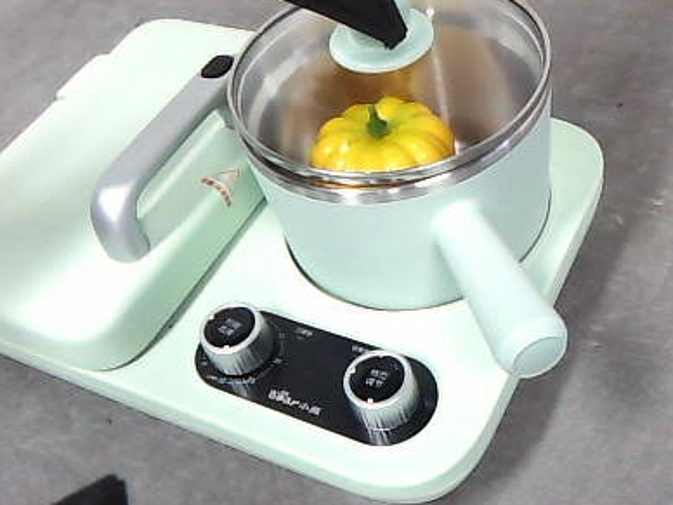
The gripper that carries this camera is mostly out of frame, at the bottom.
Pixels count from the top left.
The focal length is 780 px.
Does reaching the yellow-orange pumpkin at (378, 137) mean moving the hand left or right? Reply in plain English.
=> left
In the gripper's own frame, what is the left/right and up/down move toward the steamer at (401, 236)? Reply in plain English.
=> To line the gripper up with the steamer at (401, 236) in its own frame, it should move 0.6 cm left and 2.6 cm down.
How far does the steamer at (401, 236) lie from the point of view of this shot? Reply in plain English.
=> 35.8 cm or so.
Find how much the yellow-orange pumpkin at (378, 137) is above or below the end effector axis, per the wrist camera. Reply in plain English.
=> Jog 0.8 cm up.
